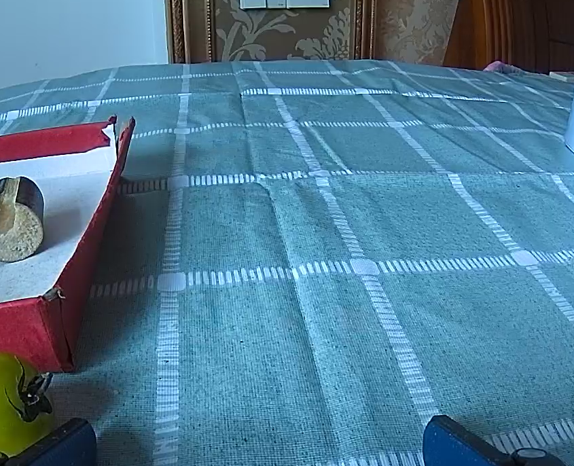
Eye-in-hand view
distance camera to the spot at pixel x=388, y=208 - 290 millimeters
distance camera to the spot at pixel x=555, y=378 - 174 millimeters
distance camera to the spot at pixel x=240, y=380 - 171 millimeters
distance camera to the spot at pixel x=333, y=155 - 355 millimeters
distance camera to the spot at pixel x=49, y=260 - 232 millimeters
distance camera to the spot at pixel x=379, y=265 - 238 millimeters
